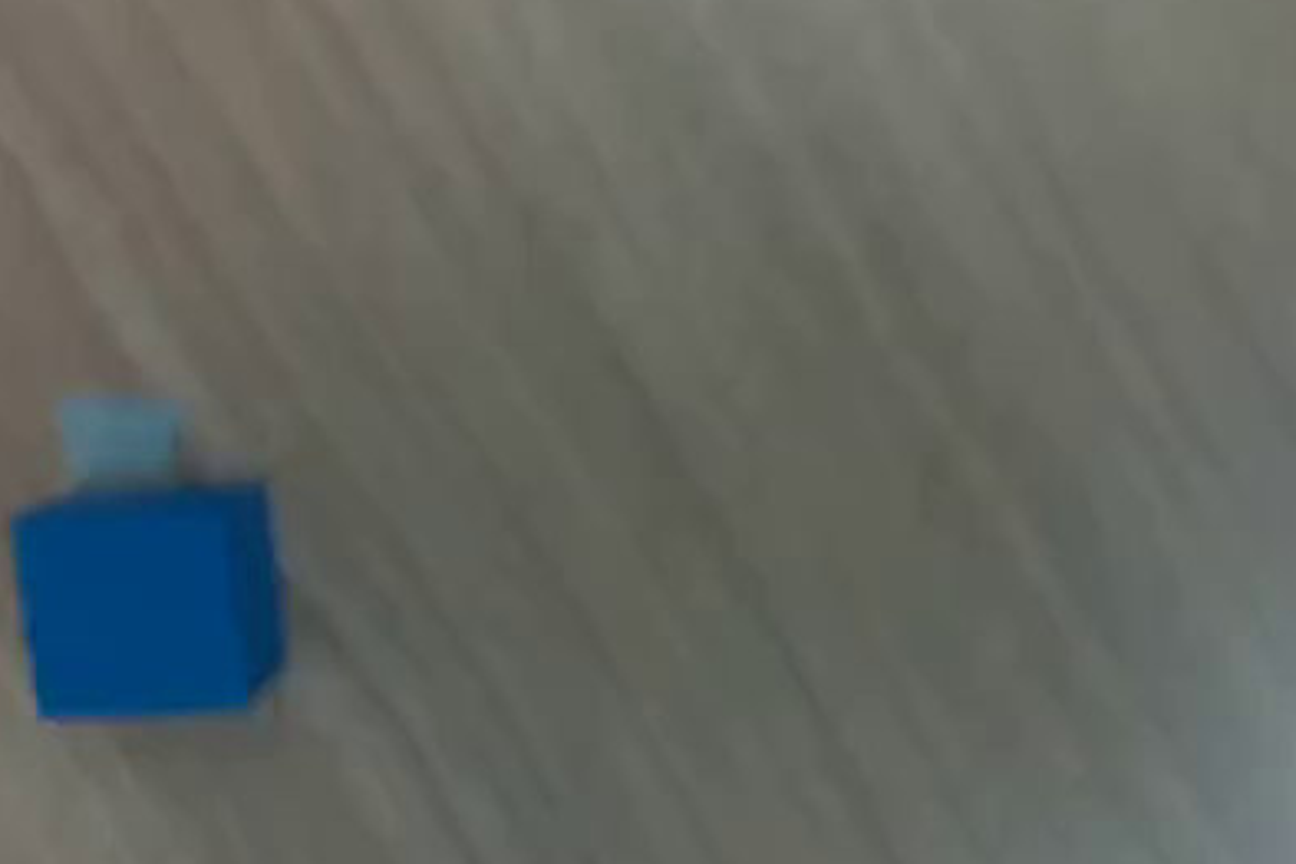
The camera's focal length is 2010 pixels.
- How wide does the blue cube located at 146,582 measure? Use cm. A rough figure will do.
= 3
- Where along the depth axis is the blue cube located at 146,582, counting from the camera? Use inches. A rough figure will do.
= 10
